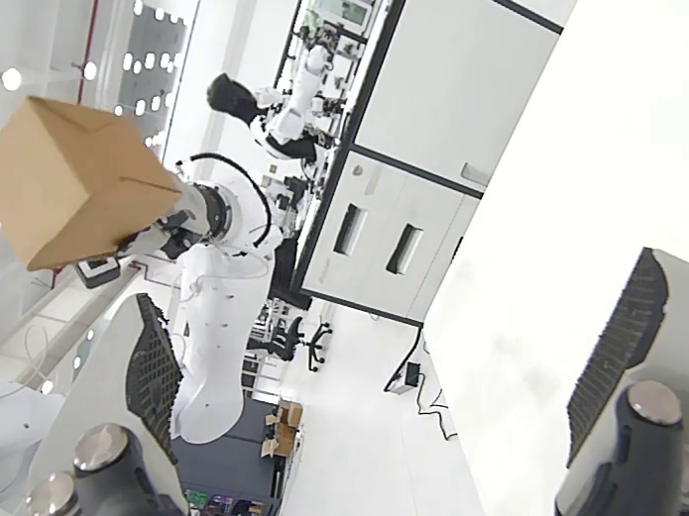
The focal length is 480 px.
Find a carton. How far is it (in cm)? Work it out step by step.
Position in the image: (72, 178)
Edges: (18, 106), (115, 245)
Span in the image = sqrt((115 - 18)**2 + (245 - 106)**2) = 169 px
Real span ~ 10.6 cm
Distance from the camera = focal length * real span / span in the image = 480 * 10.6 / 169 = 30.1 cm
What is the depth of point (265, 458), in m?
4.314
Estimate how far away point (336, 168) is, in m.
1.019
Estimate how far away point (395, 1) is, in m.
0.881
